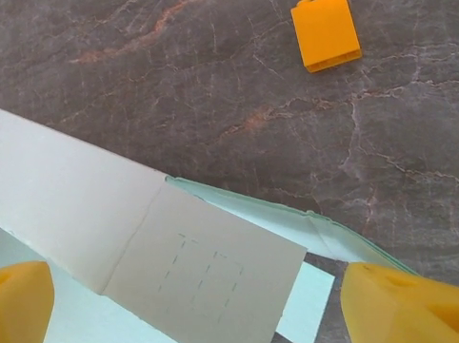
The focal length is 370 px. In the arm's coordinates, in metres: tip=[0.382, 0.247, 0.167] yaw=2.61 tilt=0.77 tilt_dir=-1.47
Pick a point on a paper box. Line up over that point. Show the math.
Paper box: pixel (127, 229)
Going straight down, the gripper lands at: (201, 277)
Error right in the picture: about -0.024 m
Error up in the picture: about 0.010 m
Picture right, in the arm's axes = (cos(yaw), sin(yaw)) = (cos(2.61), sin(2.61)) = (-0.862, 0.507)
Picture up, in the arm's axes = (-sin(yaw), cos(yaw)) = (-0.507, -0.862)
Move = error right * picture right + error up * picture up = -0.024 * (-0.862, 0.507) + 0.010 * (-0.507, -0.862) = (0.016, -0.021) m
Goal = tip + move = (0.382, 0.247) + (0.016, -0.021) = (0.398, 0.226) m
Length of the move = sqrt(0.016^2 + (-0.021)^2) = 0.026 m
Lined up to begin with (within 0.02 m)? 0.026 >= 0.02, so no
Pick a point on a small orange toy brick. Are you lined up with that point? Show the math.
Small orange toy brick: pixel (326, 30)
Going straight down, the gripper lands at: (201, 277)
Error right in the picture: about 0.012 m
Error up in the picture: about 0.115 m
Picture right, in the arm's axes = (cos(yaw), sin(yaw)) = (cos(2.61), sin(2.61)) = (-0.862, 0.507)
Picture up, in the arm's axes = (-sin(yaw), cos(yaw)) = (-0.507, -0.862)
Move = error right * picture right + error up * picture up = 0.012 * (-0.862, 0.507) + 0.115 * (-0.507, -0.862) = (-0.069, -0.093) m
Goal = tip + move = (0.382, 0.247) + (-0.069, -0.093) = (0.313, 0.154) m
Length of the move = sqrt((-0.069)^2 + (-0.093)^2) = 0.116 m
Lined up (within 0.02 m)? 0.116 >= 0.02, so no
